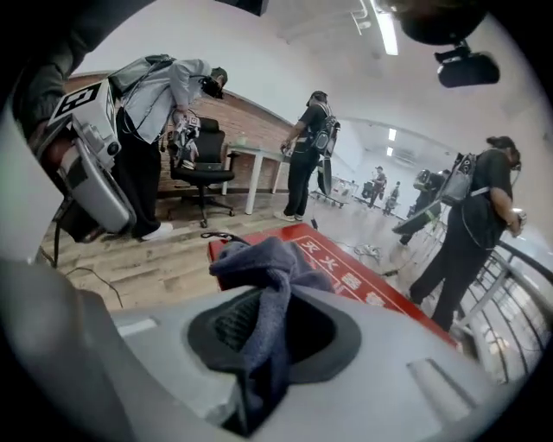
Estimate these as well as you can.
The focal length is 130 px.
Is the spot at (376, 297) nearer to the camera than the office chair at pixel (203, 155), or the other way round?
The spot at (376, 297).
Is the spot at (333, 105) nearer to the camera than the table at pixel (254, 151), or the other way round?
The table at pixel (254, 151).
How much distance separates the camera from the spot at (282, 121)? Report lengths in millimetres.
2096 mm.
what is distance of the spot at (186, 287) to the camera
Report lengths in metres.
0.565 m.
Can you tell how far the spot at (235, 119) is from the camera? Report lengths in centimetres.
155.5 cm.
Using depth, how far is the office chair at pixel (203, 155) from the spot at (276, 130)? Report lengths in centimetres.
149.1 cm.
